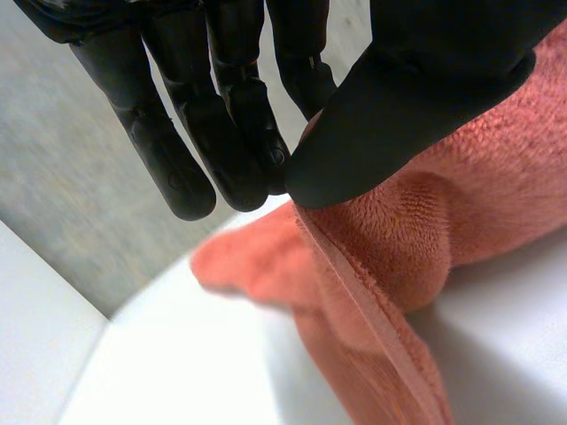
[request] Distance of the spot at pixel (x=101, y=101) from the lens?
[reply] 545 millimeters.
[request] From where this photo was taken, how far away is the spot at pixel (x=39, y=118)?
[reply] 528 millimeters.
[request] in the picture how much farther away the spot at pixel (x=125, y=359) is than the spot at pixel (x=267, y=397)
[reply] 192 millimeters.
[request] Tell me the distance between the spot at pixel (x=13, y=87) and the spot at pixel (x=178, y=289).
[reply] 392 millimeters.
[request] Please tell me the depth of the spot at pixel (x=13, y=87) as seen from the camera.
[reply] 513 millimeters.
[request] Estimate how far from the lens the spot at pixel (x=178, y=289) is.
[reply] 476 millimeters.
